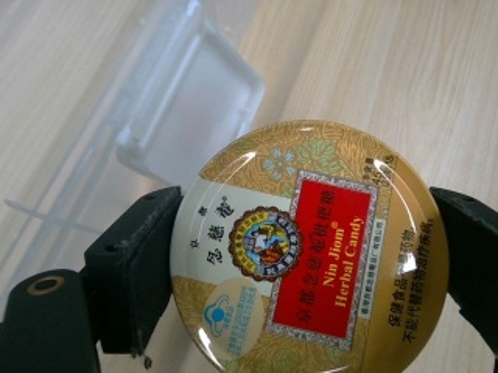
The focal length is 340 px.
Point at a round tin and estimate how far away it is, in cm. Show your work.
Position in the image: (308, 252)
Endpoints: (171, 246), (445, 246)
Size in pixels = 445 - 171 = 274 px
Real size ~ 6.5 cm
Depth = focal length * real size / size in pixels = 340 * 6.5 / 274 = 8.1 cm
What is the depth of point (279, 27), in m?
0.244
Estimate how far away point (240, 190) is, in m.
0.081
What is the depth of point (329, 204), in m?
0.080
